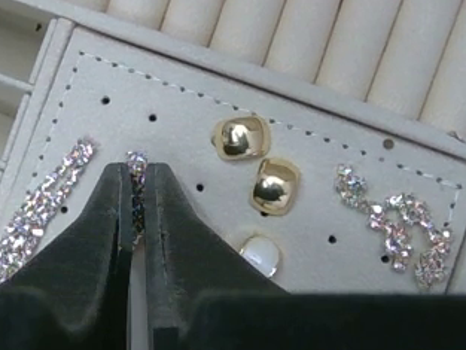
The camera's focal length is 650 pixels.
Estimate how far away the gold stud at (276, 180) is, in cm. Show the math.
Actual size ≈ 1.3 cm
Edges: (267, 213), (283, 160)
Apparent size = √((283 − 267)² + (213 − 160)²) = 55 px
Distance from the camera = focal length × actual size / apparent size = 650 × 1.3 / 55 = 15.4 cm
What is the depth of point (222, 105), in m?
0.153
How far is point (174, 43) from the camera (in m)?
0.155
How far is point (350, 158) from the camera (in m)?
0.148
